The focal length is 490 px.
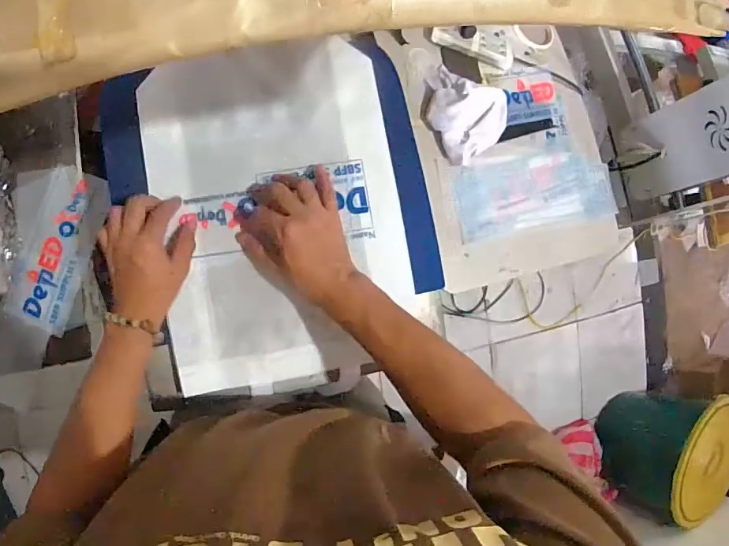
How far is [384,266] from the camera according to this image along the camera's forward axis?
0.579 meters

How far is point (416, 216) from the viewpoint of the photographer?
1.950 feet

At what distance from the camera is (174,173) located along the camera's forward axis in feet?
1.720

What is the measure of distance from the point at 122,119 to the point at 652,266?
72.09 inches

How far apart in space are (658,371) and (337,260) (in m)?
1.724

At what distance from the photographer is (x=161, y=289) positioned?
0.455 m

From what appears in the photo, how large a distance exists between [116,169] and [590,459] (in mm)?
1619

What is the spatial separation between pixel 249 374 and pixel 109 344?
0.573ft

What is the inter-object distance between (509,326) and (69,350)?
3.985ft

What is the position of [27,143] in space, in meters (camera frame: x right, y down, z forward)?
(-0.498, -0.192, 0.579)

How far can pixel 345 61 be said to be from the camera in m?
0.557

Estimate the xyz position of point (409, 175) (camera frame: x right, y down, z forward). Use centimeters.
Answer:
(5.7, -11.8, 59.2)

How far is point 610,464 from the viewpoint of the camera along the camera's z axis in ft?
5.198

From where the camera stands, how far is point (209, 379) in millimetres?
531

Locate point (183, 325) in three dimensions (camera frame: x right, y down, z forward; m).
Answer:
(-0.204, 0.062, 0.523)

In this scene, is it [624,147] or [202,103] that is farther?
[624,147]

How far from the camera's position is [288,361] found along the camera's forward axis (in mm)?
556

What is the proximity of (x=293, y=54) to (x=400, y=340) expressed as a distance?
1.210ft

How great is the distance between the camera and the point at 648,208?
937mm
